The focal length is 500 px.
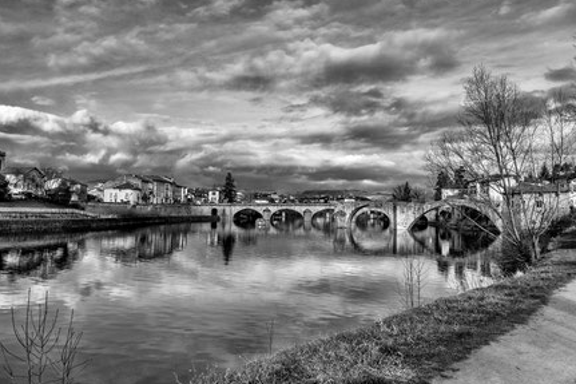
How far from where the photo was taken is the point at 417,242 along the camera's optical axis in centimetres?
6348

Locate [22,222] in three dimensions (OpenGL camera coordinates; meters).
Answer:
(-32.95, -3.76, -62.74)

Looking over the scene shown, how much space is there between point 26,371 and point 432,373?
10758mm

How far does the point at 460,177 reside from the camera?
24122mm

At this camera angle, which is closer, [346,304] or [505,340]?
[505,340]

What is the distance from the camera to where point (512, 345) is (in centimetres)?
883

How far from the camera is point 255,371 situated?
8131 mm

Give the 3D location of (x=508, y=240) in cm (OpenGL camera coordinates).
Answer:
(1247, -270, -2842)

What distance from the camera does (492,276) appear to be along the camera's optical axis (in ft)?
91.4

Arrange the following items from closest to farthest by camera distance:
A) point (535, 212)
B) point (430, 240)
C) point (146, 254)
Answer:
point (535, 212)
point (146, 254)
point (430, 240)

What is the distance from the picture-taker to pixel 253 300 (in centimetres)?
2299

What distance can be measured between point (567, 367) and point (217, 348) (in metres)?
10.0

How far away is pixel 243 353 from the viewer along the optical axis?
567 inches

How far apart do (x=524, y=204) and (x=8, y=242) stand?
4703cm

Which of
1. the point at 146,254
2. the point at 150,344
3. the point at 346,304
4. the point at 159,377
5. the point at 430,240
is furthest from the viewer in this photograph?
the point at 430,240

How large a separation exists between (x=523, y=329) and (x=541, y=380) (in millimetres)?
3093

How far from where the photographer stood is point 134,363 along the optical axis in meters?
13.7

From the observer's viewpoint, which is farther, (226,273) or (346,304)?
(226,273)

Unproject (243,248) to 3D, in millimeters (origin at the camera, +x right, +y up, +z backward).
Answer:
(-4668, -5913, -53610)

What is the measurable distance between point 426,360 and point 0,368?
11109 millimetres

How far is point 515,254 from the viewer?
29.4 meters

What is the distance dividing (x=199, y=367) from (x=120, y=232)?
6578 cm

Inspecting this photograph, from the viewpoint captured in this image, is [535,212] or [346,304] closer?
[346,304]
